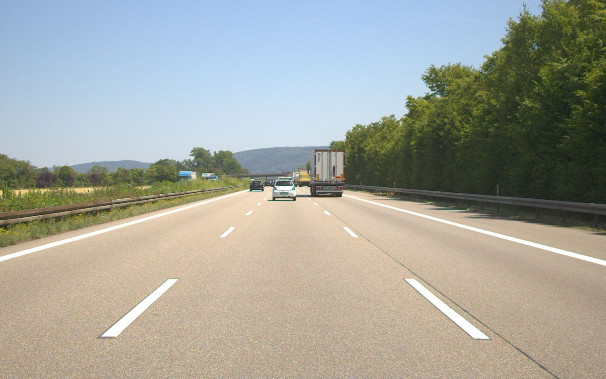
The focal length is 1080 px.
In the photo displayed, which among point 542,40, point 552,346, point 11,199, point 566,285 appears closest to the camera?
point 552,346

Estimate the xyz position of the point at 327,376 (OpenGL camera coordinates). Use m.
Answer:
(0.20, -1.45, -8.29)

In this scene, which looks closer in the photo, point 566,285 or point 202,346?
point 202,346

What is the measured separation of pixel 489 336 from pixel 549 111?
119 feet

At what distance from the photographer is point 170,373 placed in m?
8.45

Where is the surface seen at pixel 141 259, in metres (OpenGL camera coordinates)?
(-2.94, -1.35, -19.95)

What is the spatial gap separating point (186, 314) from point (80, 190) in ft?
98.7

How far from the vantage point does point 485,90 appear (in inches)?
2791

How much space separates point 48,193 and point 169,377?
28474 millimetres

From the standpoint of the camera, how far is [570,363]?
9.00 m

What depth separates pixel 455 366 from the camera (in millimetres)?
8727

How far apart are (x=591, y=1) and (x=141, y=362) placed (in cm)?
3607

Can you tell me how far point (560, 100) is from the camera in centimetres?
4408

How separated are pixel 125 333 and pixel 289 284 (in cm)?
533

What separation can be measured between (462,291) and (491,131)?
46.9 meters

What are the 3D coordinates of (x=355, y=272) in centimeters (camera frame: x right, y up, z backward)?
(88, -140, -1750)

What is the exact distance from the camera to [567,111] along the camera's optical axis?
43.8m

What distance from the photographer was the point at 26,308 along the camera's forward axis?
12464 millimetres

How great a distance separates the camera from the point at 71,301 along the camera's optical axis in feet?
43.3

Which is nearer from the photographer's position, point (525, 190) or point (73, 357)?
point (73, 357)

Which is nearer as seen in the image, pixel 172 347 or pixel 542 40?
pixel 172 347

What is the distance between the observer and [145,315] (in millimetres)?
11949

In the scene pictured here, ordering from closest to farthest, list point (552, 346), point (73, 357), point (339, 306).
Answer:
point (73, 357)
point (552, 346)
point (339, 306)
